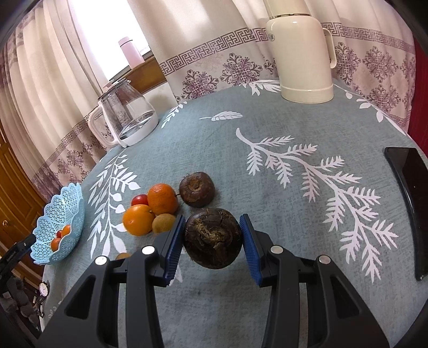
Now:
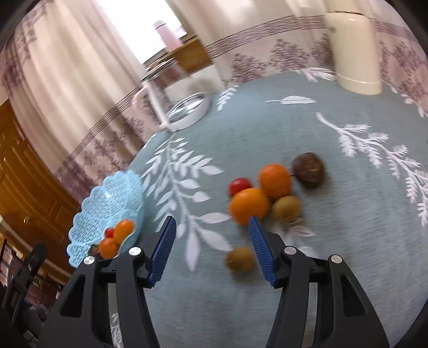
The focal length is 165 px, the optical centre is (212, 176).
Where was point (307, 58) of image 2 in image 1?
[259, 71]
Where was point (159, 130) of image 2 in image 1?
[113, 146]
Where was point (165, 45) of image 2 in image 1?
[128, 62]
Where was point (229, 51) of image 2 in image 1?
[181, 68]
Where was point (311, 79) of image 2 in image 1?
[255, 92]
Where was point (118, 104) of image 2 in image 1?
[85, 118]
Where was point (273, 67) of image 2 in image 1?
[225, 82]
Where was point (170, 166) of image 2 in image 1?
[110, 181]
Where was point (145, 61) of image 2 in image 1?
[112, 77]
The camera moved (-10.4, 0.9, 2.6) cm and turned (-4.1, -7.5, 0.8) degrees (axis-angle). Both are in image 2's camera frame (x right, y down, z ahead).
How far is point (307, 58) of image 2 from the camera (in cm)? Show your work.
Same point in image 1: (259, 71)
Lens distortion: too large to triangulate
Depth by eye ≈ 36.2 cm
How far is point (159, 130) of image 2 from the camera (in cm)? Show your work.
Same point in image 1: (113, 146)
Lens distortion: too large to triangulate
Depth by eye ≈ 43.0 cm
